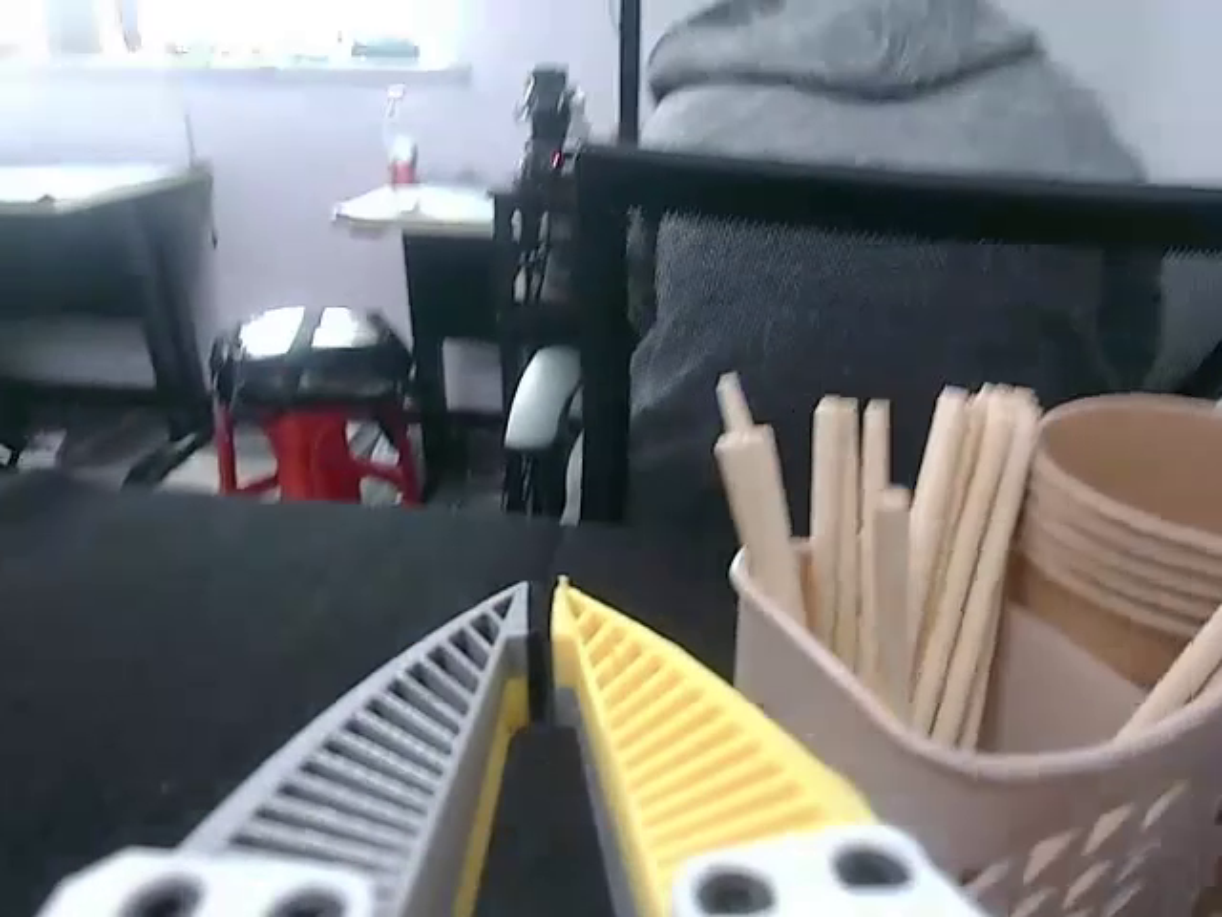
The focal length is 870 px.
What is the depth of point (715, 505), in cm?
64.4
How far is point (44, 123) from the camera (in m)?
2.158
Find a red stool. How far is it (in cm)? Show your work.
Position in the image: (298, 371)
Edge pixels: (215, 413), (404, 404)
Span in pixels = sqrt((404 - 215)^2 + (413 - 404)^2) = 189 px
True span: about 33.1 cm
Depth = focal length * true span / span in pixels = 870 * 33.1 / 189 = 152.4 cm
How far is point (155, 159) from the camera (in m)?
2.187
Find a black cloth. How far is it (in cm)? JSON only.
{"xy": [180, 631], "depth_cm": 45.3}
